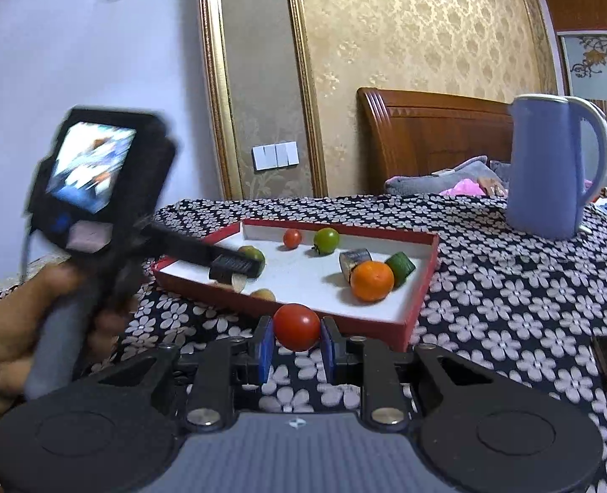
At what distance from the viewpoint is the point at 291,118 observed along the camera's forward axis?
1156 millimetres

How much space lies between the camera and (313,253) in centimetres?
43.9

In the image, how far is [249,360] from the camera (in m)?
0.091

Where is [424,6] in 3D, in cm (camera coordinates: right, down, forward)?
(68.7, -134.0, 127.7)

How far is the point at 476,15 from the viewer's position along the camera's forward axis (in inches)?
55.95

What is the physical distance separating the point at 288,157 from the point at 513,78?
189.8 centimetres

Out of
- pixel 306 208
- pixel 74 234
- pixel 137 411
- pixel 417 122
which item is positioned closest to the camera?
pixel 137 411

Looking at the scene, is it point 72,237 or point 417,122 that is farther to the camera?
point 417,122

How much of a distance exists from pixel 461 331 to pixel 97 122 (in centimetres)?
31.3

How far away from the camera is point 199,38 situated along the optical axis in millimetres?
946

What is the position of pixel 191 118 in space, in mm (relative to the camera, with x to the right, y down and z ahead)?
(-428, -495, 1090)

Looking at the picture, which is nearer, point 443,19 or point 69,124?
point 69,124

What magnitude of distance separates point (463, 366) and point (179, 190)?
121.6 cm

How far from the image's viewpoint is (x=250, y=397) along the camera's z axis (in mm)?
205

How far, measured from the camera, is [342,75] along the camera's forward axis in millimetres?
1228

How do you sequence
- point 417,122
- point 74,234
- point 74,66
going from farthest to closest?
point 417,122
point 74,66
point 74,234

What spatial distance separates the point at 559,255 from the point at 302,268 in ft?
1.209

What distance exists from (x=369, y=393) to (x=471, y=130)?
71.19 inches

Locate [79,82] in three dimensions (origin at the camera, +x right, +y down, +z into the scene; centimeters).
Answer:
(-85.4, -63.5, 85.1)

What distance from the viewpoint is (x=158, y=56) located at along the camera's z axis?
96.1 cm

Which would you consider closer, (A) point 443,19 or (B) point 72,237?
(B) point 72,237

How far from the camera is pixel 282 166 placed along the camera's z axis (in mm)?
1190

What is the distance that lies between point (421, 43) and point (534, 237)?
56.96 inches
